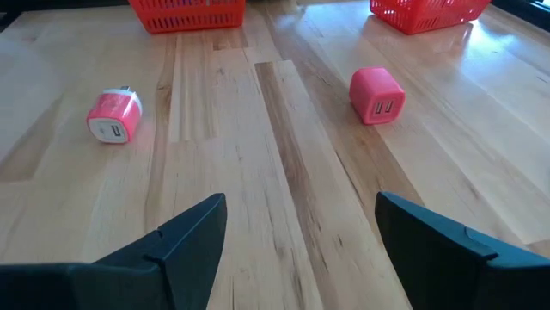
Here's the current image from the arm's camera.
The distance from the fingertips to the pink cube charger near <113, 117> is 17 centimetres.
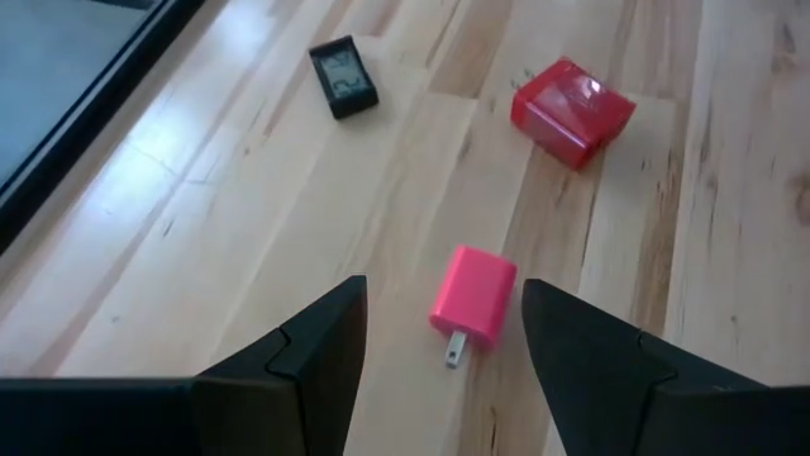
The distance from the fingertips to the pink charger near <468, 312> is 8 centimetres.
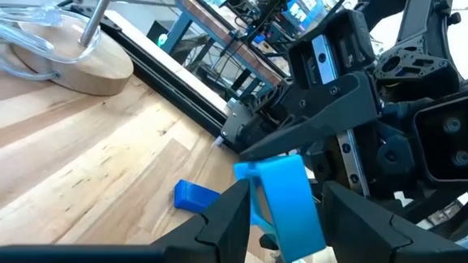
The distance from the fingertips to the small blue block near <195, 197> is 24 centimetres.
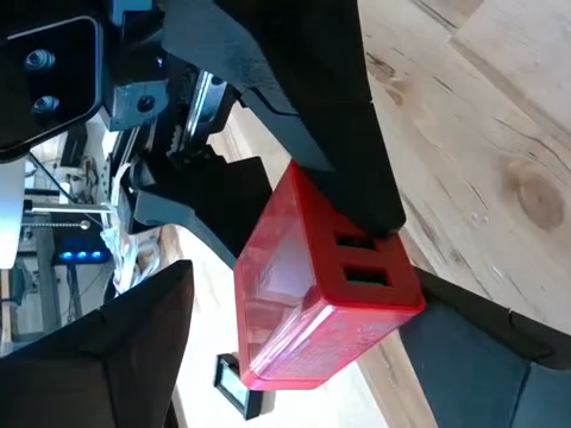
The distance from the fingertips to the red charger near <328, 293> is 3 centimetres.
